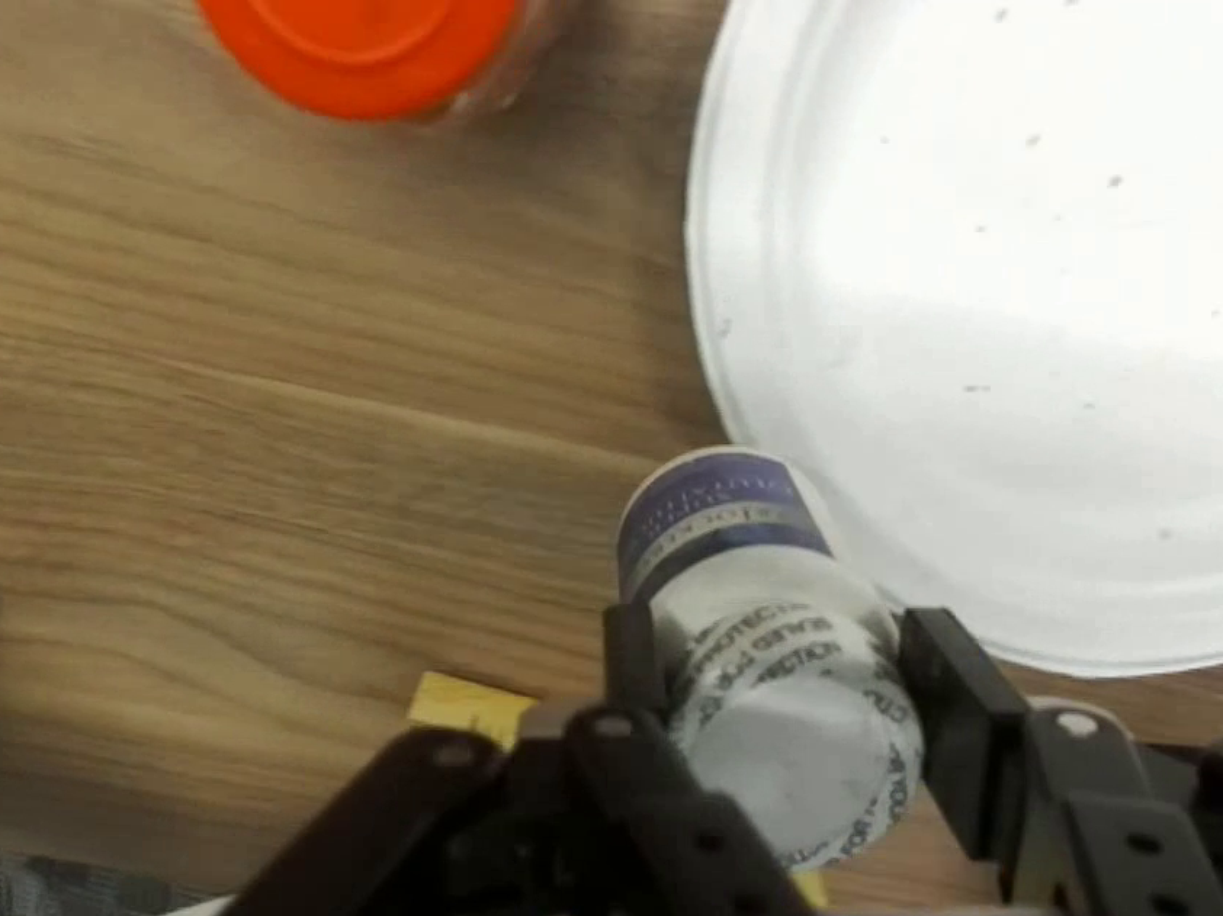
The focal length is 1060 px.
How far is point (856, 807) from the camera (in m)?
0.159
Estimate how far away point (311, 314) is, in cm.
26.2
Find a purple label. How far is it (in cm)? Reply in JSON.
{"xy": [722, 503], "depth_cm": 19.3}
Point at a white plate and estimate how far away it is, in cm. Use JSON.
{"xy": [1097, 230], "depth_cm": 24.2}
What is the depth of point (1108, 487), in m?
0.266
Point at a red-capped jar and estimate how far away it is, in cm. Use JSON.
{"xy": [368, 60], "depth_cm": 13.7}
